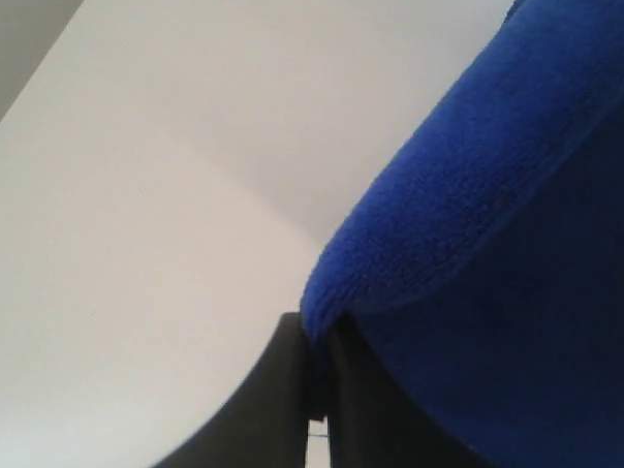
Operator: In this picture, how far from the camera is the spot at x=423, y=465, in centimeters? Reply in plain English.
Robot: From the lens, the spot at x=423, y=465 is about 6.4 centimeters away.
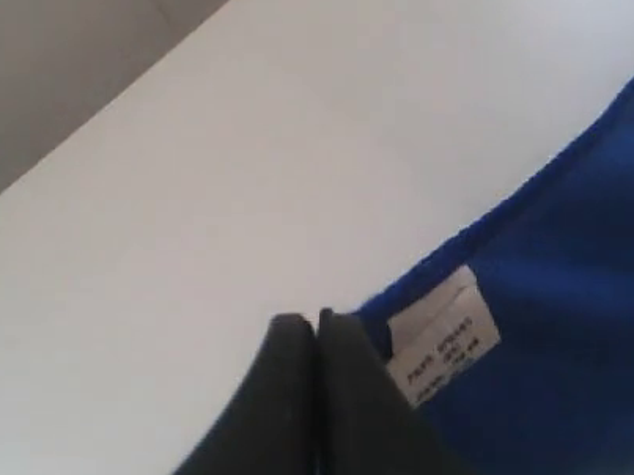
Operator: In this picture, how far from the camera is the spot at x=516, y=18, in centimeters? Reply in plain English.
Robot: From the lens, the spot at x=516, y=18 is about 64.2 centimeters away.
